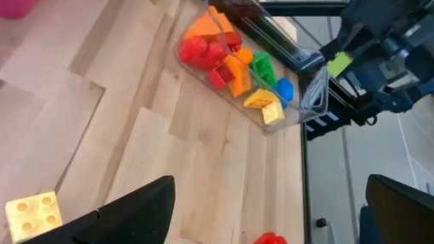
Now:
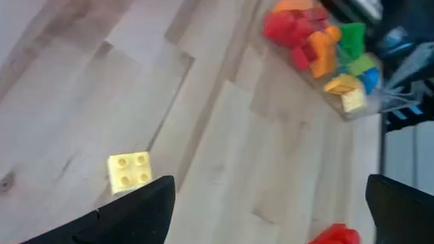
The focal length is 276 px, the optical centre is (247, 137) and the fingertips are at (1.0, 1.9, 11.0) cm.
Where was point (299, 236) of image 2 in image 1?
out of view
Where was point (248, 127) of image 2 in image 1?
[168, 152]
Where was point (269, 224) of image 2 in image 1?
out of view
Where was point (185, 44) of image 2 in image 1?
[94, 75]
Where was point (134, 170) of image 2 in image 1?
[38, 213]
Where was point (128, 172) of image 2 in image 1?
[31, 216]
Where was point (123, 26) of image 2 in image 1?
[18, 61]
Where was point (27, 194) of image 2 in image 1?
out of view
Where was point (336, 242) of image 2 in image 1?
out of view
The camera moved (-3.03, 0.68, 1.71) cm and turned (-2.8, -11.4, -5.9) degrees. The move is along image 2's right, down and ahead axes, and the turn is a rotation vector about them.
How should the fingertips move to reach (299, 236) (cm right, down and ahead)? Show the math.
In image 1: out of view, so can't triangulate
Depth by eye ≈ 34.4 cm
Right of the camera = (x - centre x) × depth / focal length = (299 - 247) × 34.4 / 276 = 6.5 cm
Down from the camera = (y - centre y) × depth / focal length = (236 - 137) × 34.4 / 276 = 12.3 cm
From the fingertips = (right, down, depth) - fingertips = (6.5, 12.3, 34.4) - (1.0, 1.9, 11.0) = (5.5, 10.4, 23.4) cm
Between the fingers? no
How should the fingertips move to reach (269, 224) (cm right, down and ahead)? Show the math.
In image 1: out of view, so can't triangulate
Depth by eye ≈ 32.5 cm
Right of the camera = (x - centre x) × depth / focal length = (269 - 247) × 32.5 / 276 = 2.6 cm
Down from the camera = (y - centre y) × depth / focal length = (224 - 137) × 32.5 / 276 = 10.2 cm
From the fingertips = (right, down, depth) - fingertips = (2.6, 10.2, 32.5) - (1.0, 1.9, 11.0) = (1.6, 8.3, 21.5) cm
Between the fingers? no
